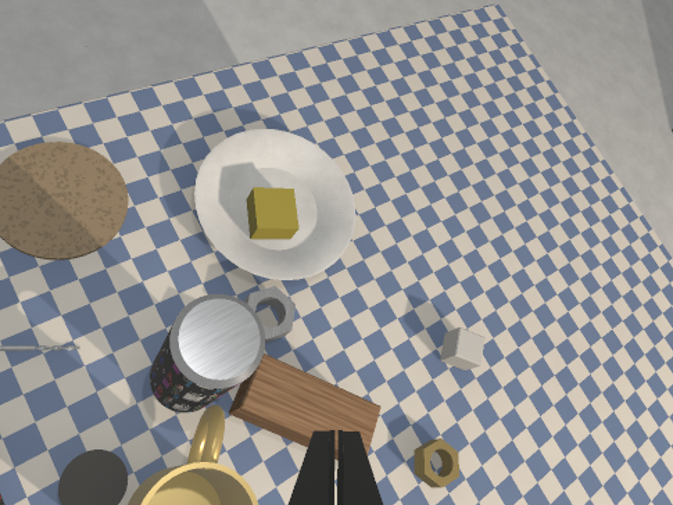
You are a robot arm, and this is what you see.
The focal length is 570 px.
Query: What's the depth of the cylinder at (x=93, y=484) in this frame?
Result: 358 millimetres
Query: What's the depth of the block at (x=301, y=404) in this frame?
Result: 411 millimetres
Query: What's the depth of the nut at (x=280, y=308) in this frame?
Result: 464 millimetres
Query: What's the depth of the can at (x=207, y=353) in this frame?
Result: 309 millimetres
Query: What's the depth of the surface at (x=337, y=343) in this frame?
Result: 485 millimetres
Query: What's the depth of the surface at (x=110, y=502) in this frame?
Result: 359 millimetres
